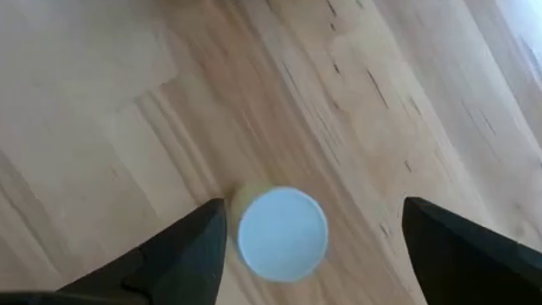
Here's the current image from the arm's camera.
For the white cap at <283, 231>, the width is 1.0 in.
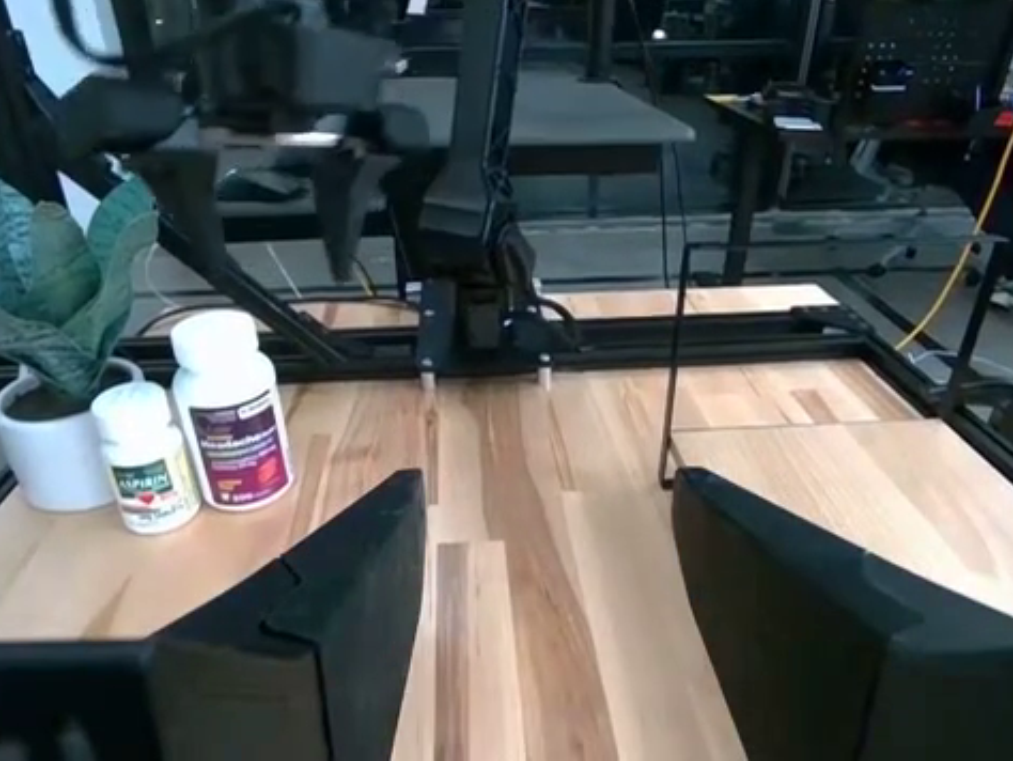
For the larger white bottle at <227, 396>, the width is 2.4 in.
